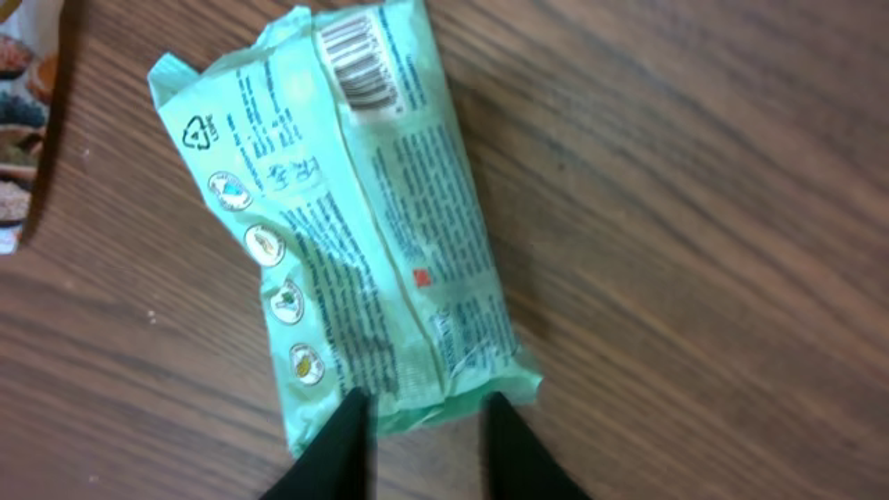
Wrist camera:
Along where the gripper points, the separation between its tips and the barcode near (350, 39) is 0.06 m.
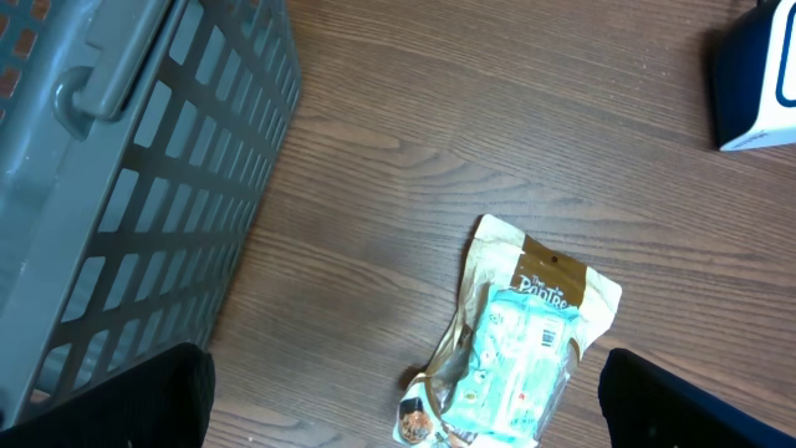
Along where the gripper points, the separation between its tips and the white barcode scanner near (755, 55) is 0.30 m.
